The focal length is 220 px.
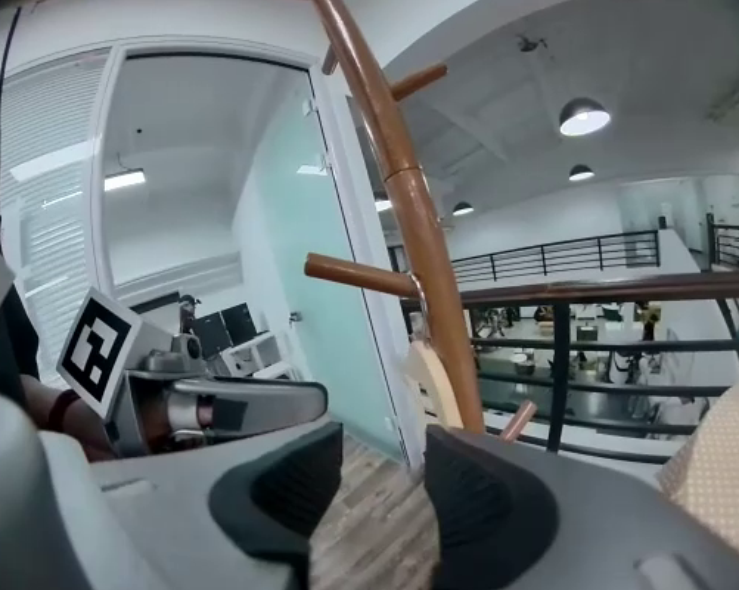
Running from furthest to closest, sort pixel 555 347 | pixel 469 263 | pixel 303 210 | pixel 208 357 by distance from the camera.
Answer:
pixel 469 263 → pixel 208 357 → pixel 303 210 → pixel 555 347

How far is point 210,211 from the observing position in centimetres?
308.5

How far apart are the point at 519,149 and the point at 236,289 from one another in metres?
6.983

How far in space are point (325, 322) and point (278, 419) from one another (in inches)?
52.29

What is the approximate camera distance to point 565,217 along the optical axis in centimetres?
453.5

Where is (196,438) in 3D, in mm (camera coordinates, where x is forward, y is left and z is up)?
(113, 120, -95)

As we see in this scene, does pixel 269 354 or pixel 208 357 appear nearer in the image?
pixel 208 357

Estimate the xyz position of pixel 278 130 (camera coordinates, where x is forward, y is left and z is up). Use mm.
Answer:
(1324, 636, 1145)

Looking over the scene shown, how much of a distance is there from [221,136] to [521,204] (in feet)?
22.420

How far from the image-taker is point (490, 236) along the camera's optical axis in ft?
20.526

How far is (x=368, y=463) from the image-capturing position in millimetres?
1288

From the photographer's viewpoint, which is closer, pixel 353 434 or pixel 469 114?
pixel 353 434

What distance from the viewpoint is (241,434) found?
0.122 meters

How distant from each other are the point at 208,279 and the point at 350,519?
11.586 feet

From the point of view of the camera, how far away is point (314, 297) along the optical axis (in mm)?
1456

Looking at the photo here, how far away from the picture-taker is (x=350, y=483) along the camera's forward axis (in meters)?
1.145

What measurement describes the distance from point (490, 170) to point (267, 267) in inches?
249.59

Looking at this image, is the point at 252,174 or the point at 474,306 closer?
the point at 474,306

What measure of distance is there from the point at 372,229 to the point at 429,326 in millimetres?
944

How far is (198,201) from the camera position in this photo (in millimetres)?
2961

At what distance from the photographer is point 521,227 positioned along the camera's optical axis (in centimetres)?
552.1

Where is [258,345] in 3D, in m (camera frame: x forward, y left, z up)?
(2.812, 1.503, -0.669)

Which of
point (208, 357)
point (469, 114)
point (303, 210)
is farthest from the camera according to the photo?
point (469, 114)
